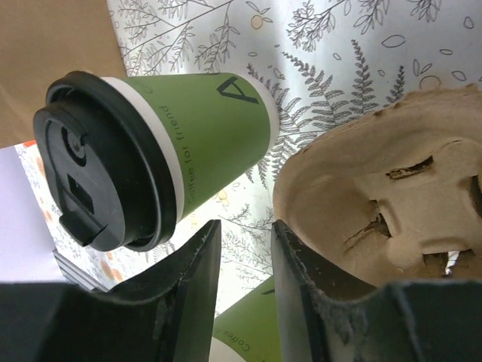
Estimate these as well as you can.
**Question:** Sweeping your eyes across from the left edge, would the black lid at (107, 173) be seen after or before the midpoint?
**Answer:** before

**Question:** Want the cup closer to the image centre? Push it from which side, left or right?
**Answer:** left

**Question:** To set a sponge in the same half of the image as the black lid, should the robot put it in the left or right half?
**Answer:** left

